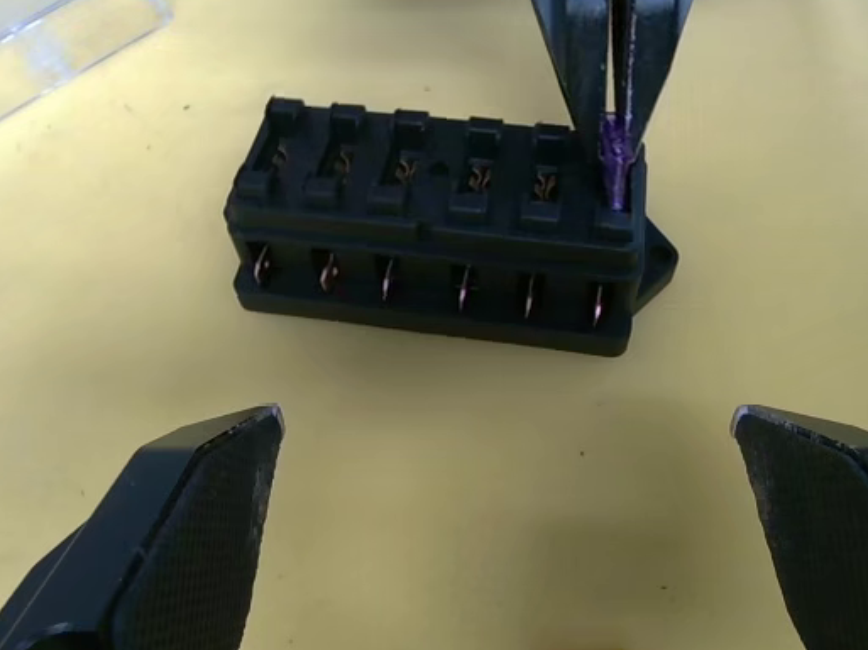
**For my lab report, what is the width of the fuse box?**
The estimated width of the fuse box is 4.7 cm.

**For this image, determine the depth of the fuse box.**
The image puts the fuse box at a depth of 13.5 cm.

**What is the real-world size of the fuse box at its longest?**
The estimated length of the fuse box is 10.0 cm.

